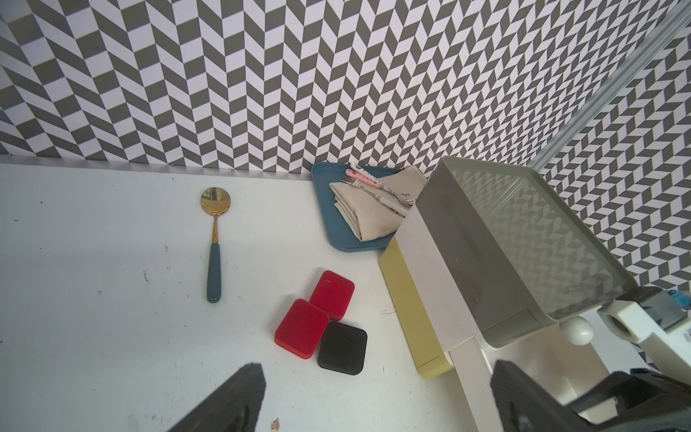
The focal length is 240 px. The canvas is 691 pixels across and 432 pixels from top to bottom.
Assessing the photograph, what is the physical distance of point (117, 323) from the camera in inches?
10.96

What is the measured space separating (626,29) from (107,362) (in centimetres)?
103.9

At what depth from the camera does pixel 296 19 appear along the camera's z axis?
1.091ft

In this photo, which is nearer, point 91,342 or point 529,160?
point 91,342

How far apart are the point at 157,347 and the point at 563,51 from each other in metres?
0.86

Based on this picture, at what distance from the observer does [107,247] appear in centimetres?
32.1

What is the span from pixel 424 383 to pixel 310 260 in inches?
9.73

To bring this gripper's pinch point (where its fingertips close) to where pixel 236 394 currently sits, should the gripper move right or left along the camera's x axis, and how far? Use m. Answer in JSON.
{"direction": "left", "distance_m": 0.039}

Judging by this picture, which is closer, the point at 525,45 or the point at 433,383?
the point at 433,383

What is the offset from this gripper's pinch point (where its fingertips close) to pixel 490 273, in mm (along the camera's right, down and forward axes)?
(125, -10, 143)

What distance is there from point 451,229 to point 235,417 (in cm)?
25.6

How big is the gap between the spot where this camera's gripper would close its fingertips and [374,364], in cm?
28.4

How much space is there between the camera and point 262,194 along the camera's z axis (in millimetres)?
453

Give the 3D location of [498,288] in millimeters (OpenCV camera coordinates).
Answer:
(129, 53, 232)

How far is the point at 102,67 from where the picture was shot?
30.8 cm

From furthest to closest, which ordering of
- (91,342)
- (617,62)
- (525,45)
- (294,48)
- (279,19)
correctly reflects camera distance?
(617,62) → (525,45) → (294,48) → (279,19) → (91,342)

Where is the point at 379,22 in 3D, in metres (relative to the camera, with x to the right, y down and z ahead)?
(0.025, -0.296, 0.368)

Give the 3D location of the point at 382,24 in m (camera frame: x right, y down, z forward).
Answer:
(0.029, -0.296, 0.371)

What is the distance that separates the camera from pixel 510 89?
54.7cm

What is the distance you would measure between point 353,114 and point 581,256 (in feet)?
1.34

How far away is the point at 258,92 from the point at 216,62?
6.3 centimetres

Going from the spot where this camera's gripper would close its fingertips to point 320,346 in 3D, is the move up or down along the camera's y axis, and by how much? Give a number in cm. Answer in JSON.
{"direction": "down", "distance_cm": 10.2}

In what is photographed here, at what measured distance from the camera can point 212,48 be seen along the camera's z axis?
0.33 metres

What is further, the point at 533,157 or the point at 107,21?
the point at 533,157

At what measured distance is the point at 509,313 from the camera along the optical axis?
22.4 cm

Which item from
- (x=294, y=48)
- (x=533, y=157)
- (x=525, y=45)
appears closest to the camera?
(x=294, y=48)

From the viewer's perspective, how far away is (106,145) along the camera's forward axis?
0.37m
